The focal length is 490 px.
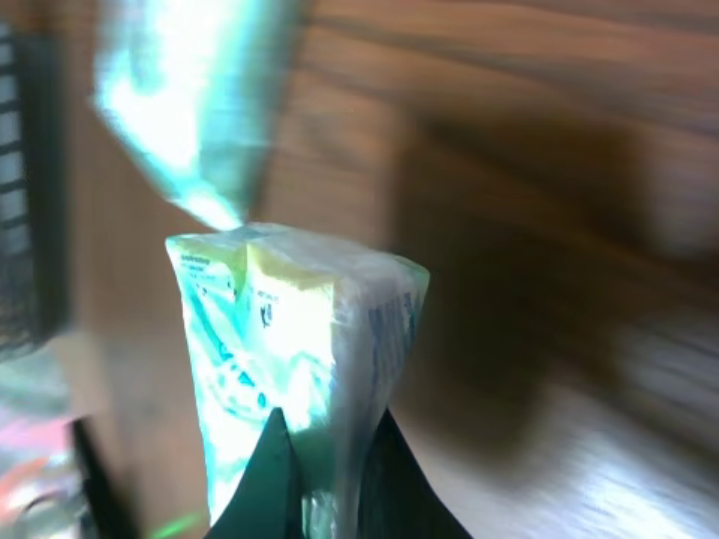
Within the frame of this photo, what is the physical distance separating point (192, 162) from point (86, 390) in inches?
18.23

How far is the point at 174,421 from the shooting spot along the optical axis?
290 millimetres

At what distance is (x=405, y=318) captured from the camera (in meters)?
0.090

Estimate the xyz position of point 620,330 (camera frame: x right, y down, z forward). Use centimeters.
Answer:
(4.6, 1.1, 9.0)

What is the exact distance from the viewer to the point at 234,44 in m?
0.141

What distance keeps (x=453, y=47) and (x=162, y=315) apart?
9.34 inches

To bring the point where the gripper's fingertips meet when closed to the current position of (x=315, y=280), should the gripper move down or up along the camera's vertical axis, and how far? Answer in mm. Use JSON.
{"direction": "up", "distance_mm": 33}

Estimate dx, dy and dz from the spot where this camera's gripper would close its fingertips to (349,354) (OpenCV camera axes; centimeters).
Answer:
(0.7, -2.1, -1.9)

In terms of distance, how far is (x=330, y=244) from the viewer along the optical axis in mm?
100

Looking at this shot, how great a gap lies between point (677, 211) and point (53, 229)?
53.8cm

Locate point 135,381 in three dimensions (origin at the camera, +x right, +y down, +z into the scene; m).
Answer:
(-0.169, 0.084, 0.352)

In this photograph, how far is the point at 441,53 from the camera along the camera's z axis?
0.111m

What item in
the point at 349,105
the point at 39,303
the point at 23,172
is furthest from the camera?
the point at 39,303

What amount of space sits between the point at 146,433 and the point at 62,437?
782 millimetres

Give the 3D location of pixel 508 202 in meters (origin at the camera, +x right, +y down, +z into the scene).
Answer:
(0.031, -0.014, 0.103)

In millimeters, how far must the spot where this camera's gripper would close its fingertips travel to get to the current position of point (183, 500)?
250

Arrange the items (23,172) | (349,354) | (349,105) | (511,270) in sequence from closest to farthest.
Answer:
(349,354)
(511,270)
(349,105)
(23,172)

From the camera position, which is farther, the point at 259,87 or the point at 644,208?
the point at 259,87

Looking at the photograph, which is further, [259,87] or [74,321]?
[74,321]

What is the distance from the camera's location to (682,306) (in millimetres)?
83

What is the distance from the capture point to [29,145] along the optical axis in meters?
0.428

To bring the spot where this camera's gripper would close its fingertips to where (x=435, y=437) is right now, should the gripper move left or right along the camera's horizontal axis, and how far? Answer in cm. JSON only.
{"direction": "right", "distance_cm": 2.8}

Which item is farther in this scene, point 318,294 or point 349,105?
point 349,105

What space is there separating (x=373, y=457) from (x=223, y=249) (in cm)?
4.9

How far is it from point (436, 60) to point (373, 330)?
6.8cm

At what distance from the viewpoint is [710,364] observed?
81 mm

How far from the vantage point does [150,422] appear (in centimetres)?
33.3
